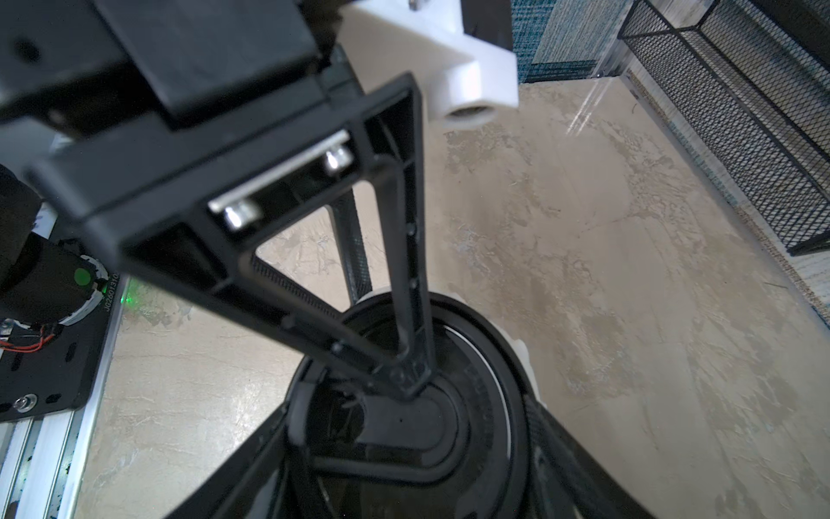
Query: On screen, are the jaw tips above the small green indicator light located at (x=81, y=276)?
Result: No.
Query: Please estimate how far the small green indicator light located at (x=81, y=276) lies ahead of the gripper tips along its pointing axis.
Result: 16.2 centimeters.
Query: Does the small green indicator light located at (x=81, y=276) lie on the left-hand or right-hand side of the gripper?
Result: Left.
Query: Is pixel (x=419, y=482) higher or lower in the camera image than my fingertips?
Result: Lower.
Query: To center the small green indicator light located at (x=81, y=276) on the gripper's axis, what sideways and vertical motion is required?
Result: Left by 29.9 centimeters / down by 4.4 centimeters.
